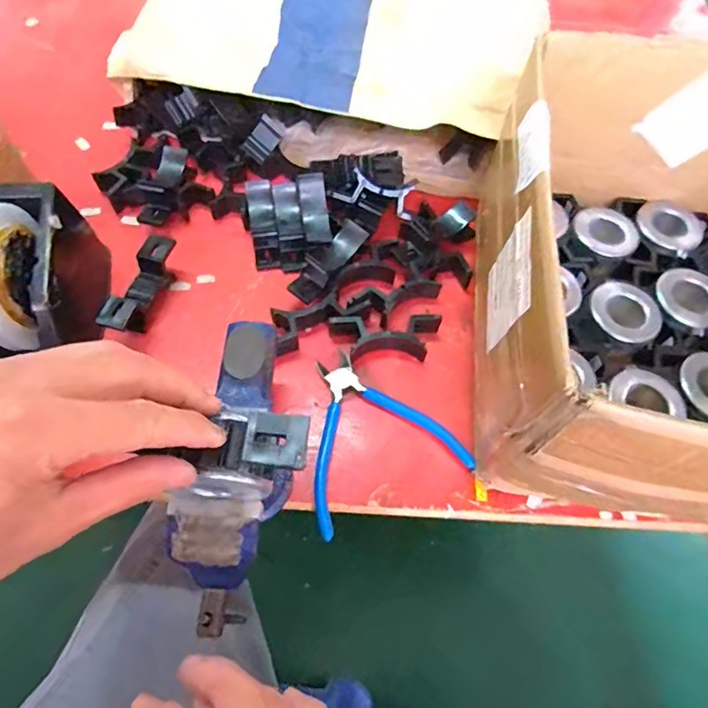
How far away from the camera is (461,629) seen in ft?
3.840

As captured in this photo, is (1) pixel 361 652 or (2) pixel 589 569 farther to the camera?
(1) pixel 361 652

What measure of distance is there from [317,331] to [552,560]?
1.004 m

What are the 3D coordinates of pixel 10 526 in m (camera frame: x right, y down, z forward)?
(-0.123, 0.062, 0.172)

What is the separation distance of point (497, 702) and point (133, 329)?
3.784 ft

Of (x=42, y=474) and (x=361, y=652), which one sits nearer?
(x=42, y=474)

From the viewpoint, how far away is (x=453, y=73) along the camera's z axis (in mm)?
483

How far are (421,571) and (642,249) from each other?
1.034 m

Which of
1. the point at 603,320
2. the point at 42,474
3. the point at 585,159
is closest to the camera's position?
the point at 42,474

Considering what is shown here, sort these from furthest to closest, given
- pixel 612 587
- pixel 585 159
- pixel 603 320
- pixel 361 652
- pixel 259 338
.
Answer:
pixel 361 652, pixel 612 587, pixel 585 159, pixel 603 320, pixel 259 338

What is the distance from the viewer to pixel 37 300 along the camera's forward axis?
1.187 feet

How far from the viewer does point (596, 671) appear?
1016 mm

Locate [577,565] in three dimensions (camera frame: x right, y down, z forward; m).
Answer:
(0.520, 0.493, 1.119)

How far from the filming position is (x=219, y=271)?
0.484m

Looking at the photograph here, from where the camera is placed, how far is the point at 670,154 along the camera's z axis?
0.438 meters

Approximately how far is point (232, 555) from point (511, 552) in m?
1.085

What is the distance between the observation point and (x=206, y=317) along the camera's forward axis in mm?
453

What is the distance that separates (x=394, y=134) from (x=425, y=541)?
1021 millimetres

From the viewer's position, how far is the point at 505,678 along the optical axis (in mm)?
1088

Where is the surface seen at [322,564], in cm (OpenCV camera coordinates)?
(-8.6, 56.9, 130.1)

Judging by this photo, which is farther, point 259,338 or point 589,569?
point 589,569

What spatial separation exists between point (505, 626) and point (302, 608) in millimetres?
514

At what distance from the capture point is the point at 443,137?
58.3cm
